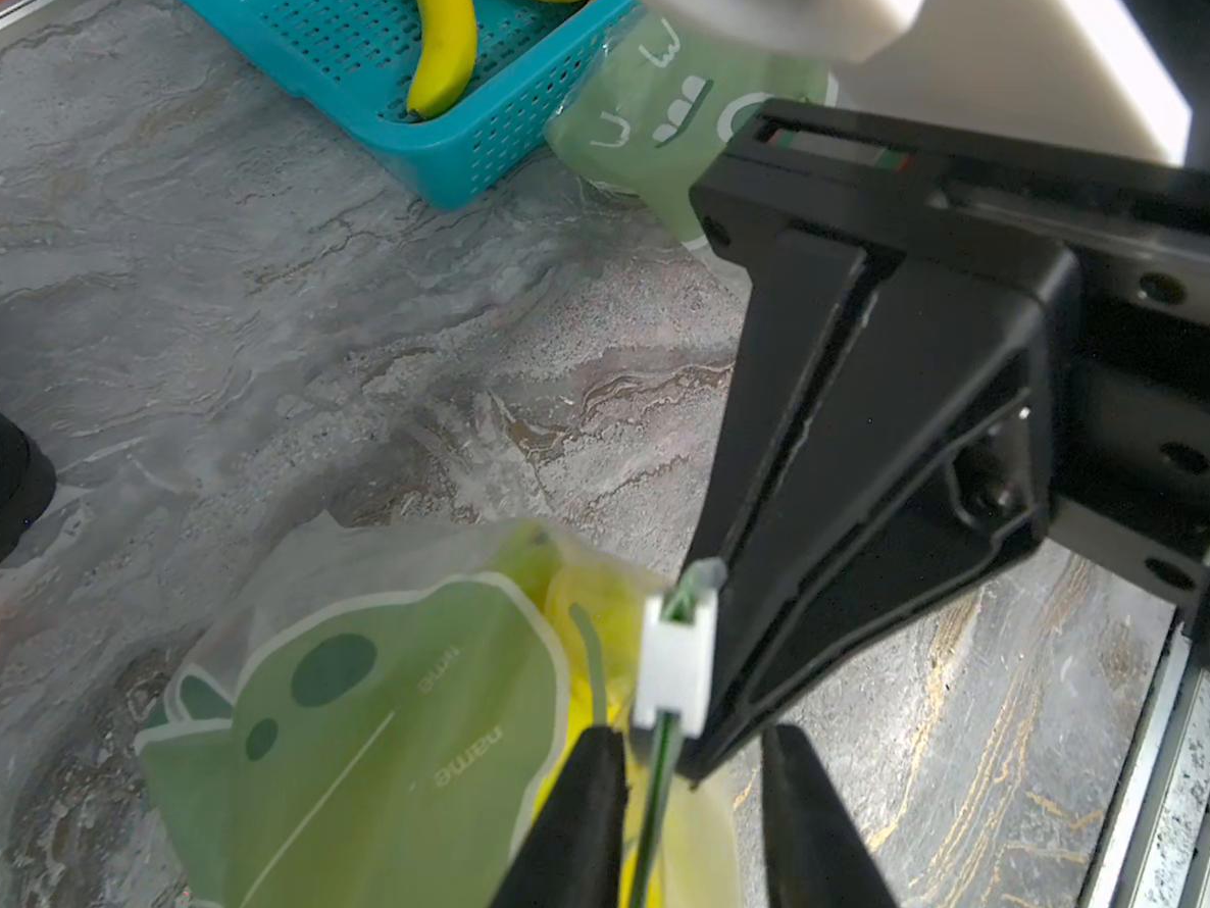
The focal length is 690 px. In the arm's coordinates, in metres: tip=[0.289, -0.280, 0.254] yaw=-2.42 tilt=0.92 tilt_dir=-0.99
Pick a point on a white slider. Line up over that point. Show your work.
White slider: pixel (675, 664)
Spot straight below the gripper: (698, 765)
Error right in the image ≈ -0.004 m
Error up in the image ≈ 0.012 m
Image right, in the arm's axes = (cos(yaw), sin(yaw)) = (cos(-2.42), sin(-2.42)) = (-0.751, -0.661)
Image up, in the arm's axes = (-sin(yaw), cos(yaw)) = (0.661, -0.751)
Move = error right × image right + error up × image up = -0.004 × (-0.751, -0.661) + 0.012 × (0.661, -0.751) = (0.011, -0.006) m
Goal = tip + move = (0.289, -0.280) + (0.011, -0.006) = (0.300, -0.286) m
Length of the move = √(0.011² + (-0.006)²) = 0.013 m
Lined up to begin with (within 0.02 m)? 0.013 < 0.02, so yes
